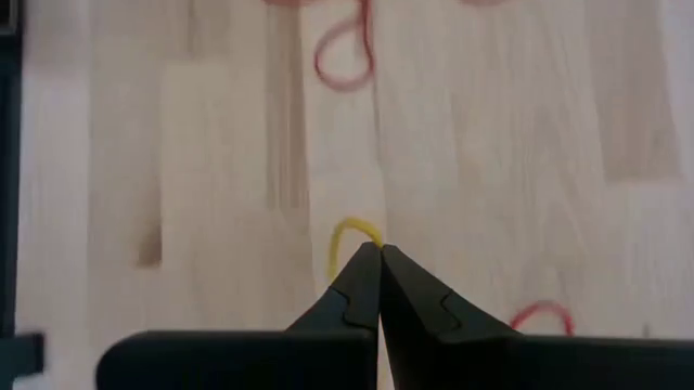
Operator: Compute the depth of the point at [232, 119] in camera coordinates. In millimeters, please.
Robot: About 226 millimeters.
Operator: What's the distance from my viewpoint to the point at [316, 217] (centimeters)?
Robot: About 22 centimeters.
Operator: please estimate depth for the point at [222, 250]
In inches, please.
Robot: About 9 inches.
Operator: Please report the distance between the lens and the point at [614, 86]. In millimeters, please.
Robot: About 225 millimeters.
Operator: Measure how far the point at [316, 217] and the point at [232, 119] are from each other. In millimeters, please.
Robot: About 83 millimeters.
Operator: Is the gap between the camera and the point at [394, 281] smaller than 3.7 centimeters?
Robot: No.
